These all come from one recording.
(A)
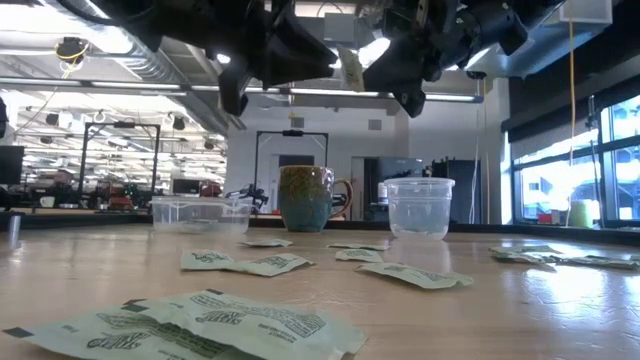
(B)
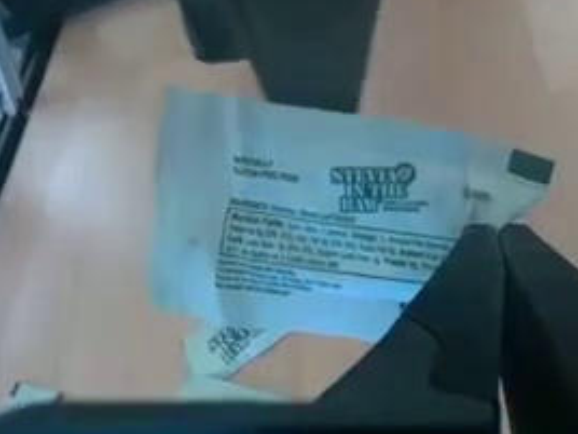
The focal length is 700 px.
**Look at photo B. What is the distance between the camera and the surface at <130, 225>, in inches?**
approx. 17.5 inches

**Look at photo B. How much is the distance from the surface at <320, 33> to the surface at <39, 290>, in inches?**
approx. 14.5 inches

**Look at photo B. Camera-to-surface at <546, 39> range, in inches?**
approx. 14.5 inches

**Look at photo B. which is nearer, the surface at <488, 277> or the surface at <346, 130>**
the surface at <488, 277>

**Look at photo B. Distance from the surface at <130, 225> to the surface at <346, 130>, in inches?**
approx. 13.3 inches

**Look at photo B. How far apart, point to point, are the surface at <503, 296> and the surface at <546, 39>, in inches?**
approx. 12.8 inches

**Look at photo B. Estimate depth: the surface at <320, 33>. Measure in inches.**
approx. 4.8 inches

